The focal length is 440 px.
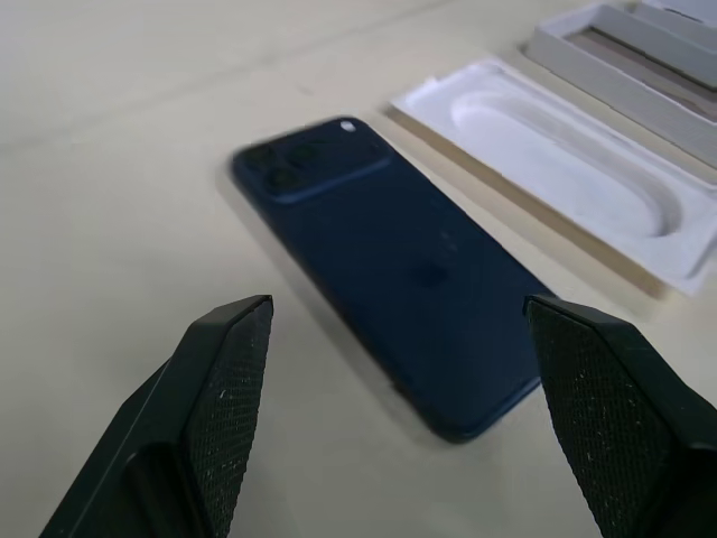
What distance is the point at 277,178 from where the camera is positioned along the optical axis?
0.602ft

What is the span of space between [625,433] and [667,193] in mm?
199

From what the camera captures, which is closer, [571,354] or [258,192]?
[571,354]

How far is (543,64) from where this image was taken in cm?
29.0

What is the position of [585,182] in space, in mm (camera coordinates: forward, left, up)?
(219, -114, 45)

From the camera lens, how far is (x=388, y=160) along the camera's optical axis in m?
0.201

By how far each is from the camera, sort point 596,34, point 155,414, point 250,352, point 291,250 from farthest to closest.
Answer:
point 596,34, point 291,250, point 250,352, point 155,414

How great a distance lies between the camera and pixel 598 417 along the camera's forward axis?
7.3cm

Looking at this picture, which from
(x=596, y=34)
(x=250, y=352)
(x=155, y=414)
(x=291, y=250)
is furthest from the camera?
(x=596, y=34)

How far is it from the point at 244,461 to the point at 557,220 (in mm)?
179

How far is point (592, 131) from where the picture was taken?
0.238 m

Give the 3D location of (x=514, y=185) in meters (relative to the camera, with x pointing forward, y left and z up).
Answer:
(0.212, -0.076, 0.042)

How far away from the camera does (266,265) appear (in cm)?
17.0

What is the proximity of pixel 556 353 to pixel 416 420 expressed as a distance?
6.0cm

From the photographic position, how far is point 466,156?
8.87 inches

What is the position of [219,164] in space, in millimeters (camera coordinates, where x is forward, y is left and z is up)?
(201, 63, 49)

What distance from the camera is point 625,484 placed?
0.066m

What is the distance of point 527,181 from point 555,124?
0.060 metres

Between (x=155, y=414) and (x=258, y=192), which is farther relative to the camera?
(x=258, y=192)

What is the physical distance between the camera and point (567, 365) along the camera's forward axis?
0.083 meters

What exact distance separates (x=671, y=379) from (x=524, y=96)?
231mm

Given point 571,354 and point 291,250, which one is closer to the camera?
point 571,354

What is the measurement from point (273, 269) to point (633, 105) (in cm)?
23.9
